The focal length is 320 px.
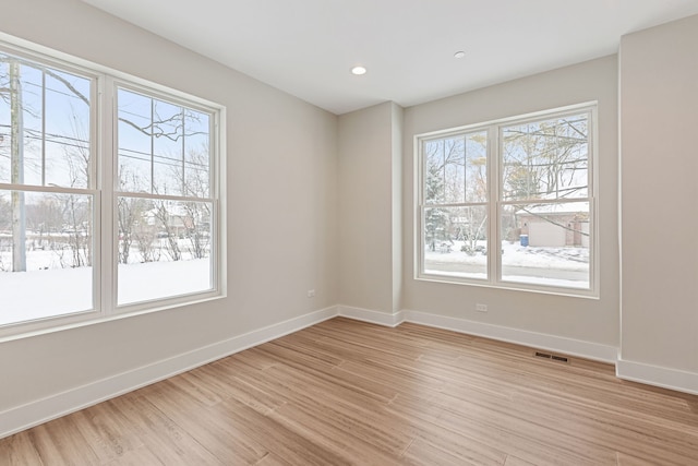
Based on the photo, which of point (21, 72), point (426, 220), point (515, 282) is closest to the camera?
point (21, 72)

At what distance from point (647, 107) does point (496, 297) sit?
86.0 inches

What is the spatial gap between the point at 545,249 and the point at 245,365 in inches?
130

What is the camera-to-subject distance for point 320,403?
2348 mm

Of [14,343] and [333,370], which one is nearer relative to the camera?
[14,343]

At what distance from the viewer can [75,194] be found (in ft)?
7.82

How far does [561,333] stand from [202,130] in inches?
163

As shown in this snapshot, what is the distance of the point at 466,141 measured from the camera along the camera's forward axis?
401 centimetres

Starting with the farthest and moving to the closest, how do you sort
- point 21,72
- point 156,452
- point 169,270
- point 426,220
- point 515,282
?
point 426,220 → point 515,282 → point 169,270 → point 21,72 → point 156,452

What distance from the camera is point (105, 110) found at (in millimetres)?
2500

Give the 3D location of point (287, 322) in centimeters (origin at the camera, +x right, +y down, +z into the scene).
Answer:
(-75, 108, 390)

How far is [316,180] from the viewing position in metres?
4.35

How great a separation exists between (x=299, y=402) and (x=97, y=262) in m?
1.86

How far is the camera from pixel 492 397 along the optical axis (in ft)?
7.89

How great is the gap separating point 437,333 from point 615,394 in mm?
1706

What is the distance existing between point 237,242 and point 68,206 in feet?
4.47

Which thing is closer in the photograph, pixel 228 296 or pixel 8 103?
pixel 8 103

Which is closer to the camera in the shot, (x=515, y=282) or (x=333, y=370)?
(x=333, y=370)

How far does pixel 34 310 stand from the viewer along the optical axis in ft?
7.22

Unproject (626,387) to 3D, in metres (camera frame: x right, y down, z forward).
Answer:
(2.20, 1.23, 2.55)

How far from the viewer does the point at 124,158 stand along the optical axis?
2.64 metres

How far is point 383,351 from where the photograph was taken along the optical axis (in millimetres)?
3303

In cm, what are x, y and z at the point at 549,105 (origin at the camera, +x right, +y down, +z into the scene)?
(207, -132, 334)
